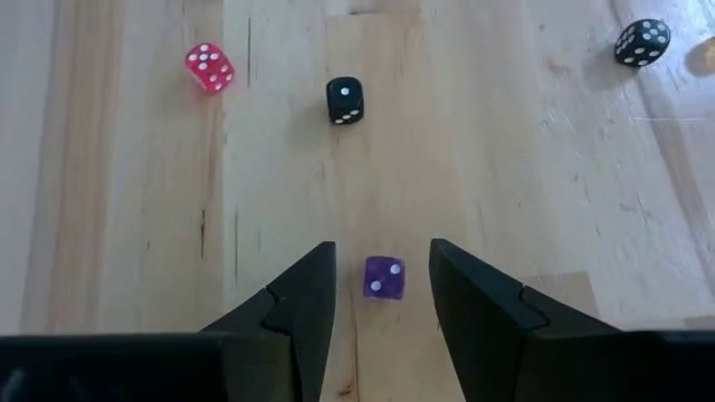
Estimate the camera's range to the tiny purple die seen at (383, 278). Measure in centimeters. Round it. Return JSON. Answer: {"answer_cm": 12}
